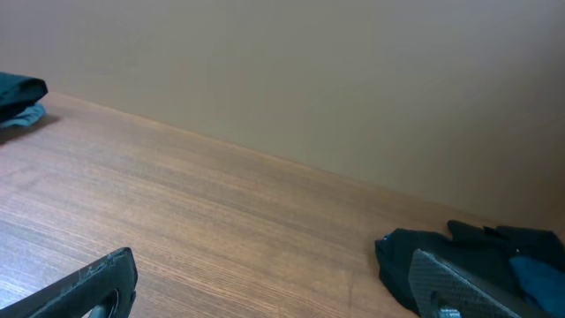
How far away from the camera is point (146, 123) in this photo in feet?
2.109

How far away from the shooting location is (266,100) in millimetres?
593

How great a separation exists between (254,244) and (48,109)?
549mm

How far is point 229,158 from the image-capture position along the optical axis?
57.9cm

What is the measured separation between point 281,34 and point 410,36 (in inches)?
8.99

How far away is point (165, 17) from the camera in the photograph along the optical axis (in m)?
0.566

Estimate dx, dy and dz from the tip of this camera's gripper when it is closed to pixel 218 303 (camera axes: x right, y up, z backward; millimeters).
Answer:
(-62, -112, -194)

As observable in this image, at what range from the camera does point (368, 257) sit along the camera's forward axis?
0.404 metres

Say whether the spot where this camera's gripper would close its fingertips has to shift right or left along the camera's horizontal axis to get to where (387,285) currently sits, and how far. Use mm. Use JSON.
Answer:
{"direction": "right", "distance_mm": 134}

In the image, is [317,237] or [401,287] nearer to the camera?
[401,287]

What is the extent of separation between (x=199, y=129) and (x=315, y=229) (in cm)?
36.5

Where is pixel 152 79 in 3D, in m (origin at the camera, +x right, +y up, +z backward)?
(-0.281, 0.172, -0.628)

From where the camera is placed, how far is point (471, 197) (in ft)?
1.924

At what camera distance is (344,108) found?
1.860ft

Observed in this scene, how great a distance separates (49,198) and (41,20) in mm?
494

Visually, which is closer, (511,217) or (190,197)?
(190,197)

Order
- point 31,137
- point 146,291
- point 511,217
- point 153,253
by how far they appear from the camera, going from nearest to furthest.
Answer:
point 146,291 → point 153,253 → point 31,137 → point 511,217

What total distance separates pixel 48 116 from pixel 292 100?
490 mm

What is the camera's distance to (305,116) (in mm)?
590

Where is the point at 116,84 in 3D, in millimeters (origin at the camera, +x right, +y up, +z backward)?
(-375, 169, -651)

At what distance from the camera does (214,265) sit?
0.331 meters

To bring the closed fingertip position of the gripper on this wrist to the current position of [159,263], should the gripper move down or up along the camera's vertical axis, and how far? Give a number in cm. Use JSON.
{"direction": "down", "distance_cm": 8.2}

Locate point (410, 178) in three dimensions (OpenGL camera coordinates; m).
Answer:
(0.273, -0.043, -0.599)

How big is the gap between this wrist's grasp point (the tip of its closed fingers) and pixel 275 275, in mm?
265

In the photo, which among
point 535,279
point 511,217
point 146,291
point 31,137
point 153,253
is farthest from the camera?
point 511,217

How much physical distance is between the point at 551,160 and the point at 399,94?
30.5 centimetres
